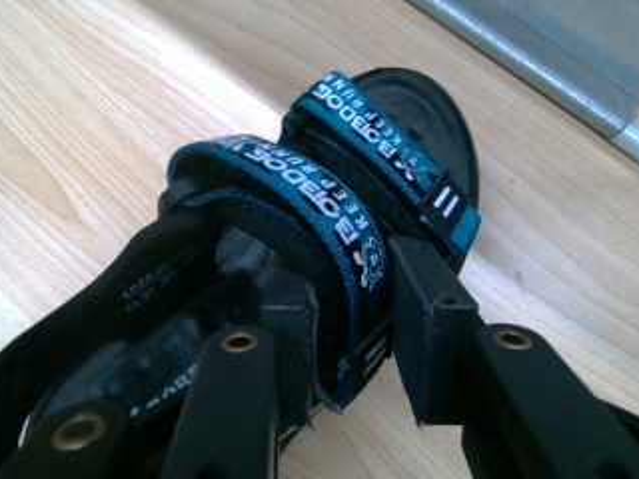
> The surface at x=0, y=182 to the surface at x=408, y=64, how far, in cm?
approximately 18.4 cm
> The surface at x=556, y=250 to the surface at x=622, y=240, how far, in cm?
approximately 3.1 cm
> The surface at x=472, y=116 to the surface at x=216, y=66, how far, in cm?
approximately 11.8 cm
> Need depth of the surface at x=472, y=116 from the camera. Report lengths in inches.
approximately 7.8 in
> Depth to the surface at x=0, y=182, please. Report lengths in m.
approximately 0.176 m
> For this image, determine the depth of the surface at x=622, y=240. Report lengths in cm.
approximately 19.0 cm
